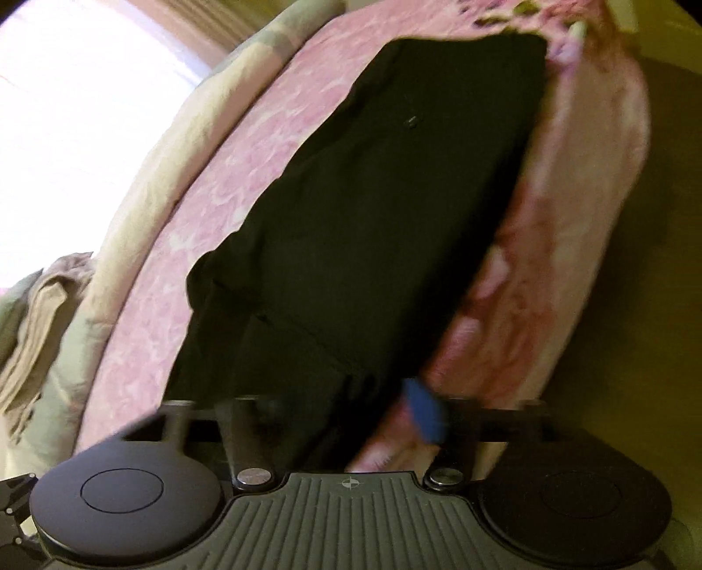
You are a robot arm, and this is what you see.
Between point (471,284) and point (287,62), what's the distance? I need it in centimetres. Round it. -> 90 centimetres
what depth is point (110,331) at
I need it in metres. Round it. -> 0.67 metres
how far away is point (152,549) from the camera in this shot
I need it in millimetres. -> 34 millimetres
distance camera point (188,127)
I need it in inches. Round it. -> 26 inches
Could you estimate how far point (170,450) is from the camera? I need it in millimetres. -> 62 millimetres
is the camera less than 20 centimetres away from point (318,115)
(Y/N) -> N
